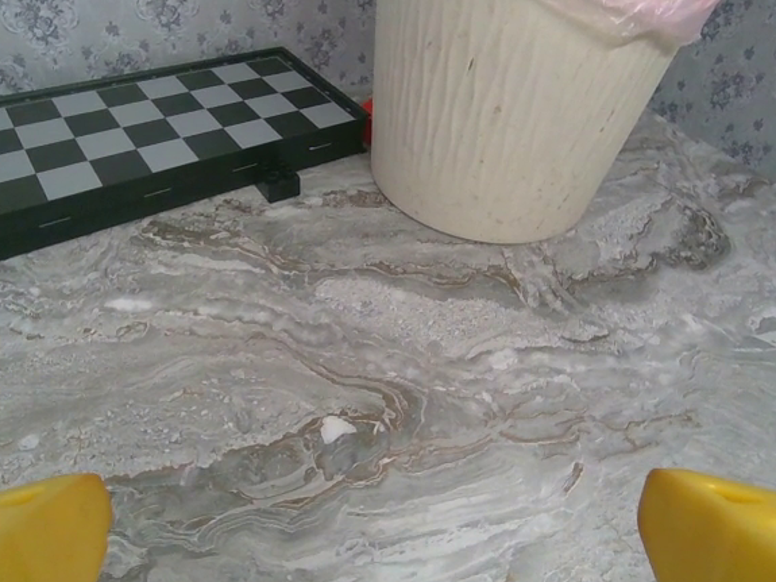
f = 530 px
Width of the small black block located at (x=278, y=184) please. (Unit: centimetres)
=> Probably around 3.8 cm.
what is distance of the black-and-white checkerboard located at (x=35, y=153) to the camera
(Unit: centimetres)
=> Approximately 43.1 cm.
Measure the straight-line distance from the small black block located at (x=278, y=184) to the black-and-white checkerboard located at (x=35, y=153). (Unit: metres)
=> Roughly 0.199 m.
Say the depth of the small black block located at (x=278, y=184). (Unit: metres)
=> The camera is 0.473 m from the small black block located at (x=278, y=184).
